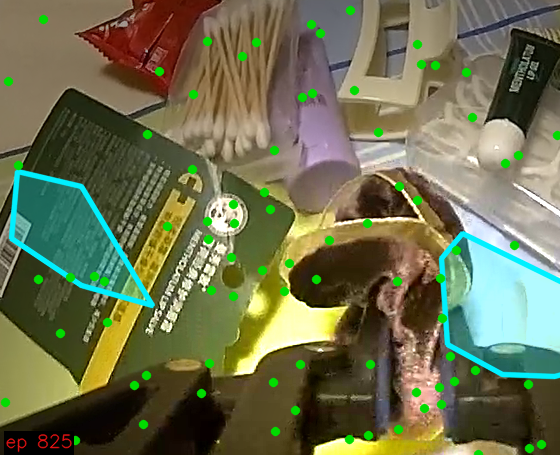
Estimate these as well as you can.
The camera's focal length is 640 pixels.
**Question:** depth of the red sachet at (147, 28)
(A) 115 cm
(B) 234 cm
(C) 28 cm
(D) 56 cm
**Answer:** (C)

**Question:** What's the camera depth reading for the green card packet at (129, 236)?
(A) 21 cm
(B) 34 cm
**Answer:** (A)

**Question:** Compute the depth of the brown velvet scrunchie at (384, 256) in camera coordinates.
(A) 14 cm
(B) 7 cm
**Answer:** (A)

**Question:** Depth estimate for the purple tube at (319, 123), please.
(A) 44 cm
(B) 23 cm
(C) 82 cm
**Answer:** (B)

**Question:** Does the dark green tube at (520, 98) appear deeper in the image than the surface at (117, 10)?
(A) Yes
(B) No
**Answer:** (B)

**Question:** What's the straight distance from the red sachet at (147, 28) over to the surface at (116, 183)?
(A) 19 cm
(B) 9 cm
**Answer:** (B)

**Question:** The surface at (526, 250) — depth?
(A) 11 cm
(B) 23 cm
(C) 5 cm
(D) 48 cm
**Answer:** (B)

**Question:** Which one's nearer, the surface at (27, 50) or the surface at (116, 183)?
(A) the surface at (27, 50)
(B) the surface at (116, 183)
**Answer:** (B)

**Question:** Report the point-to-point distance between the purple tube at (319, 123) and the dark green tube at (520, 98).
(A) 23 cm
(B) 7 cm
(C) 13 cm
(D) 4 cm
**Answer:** (B)

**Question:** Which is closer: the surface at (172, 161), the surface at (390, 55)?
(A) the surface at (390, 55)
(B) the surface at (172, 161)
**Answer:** (B)

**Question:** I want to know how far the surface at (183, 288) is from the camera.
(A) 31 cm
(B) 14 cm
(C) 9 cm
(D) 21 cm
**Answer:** (D)

